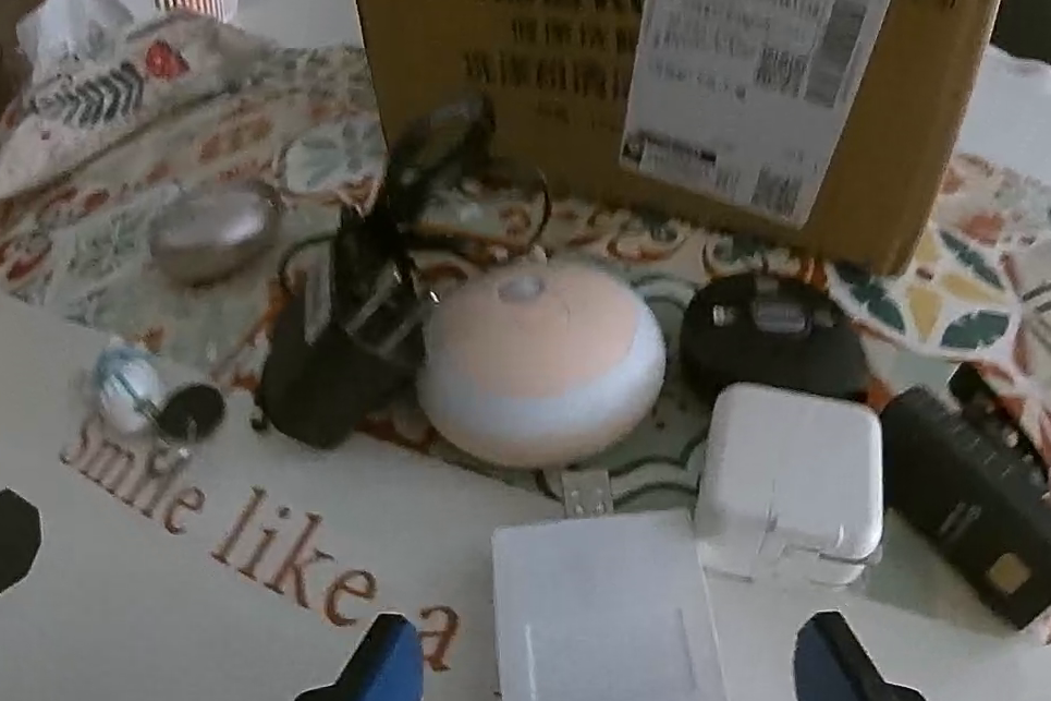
Q1. In the camera image, which way does the gripper travel when it goes straight from the pink-white round lamp over to the white cube charger: right or left?
[A] left
[B] right
A1. [B]

Q2. If the arms must not cross, with one working from the image's left and the other from its right, which object goes to the left arm, the pink-white round lamp or the white cube charger?
[A] the white cube charger
[B] the pink-white round lamp
A2. [B]

Q3. If your eyes travel down the frame, which of the pink-white round lamp or the white cube charger is the final one they meet?
[A] the white cube charger
[B] the pink-white round lamp
A3. [A]

